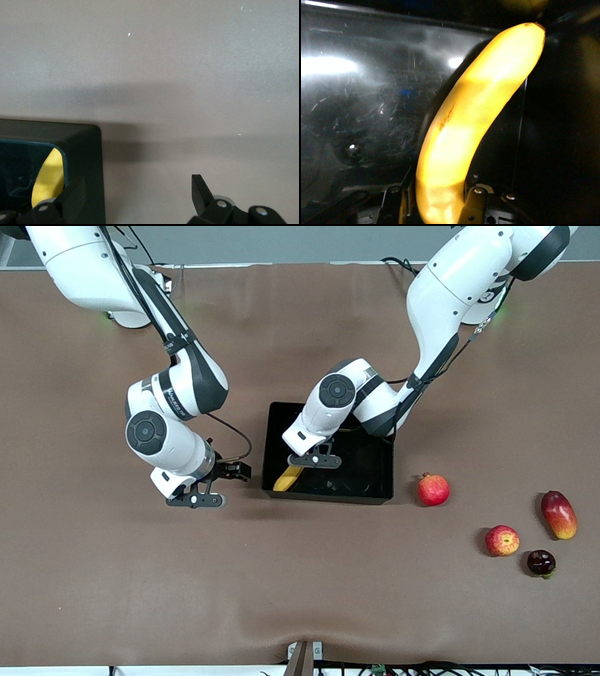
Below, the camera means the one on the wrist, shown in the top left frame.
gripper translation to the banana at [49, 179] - 11.2 centimeters to the left; 2.8 centimeters down; 5.2 centimeters forward
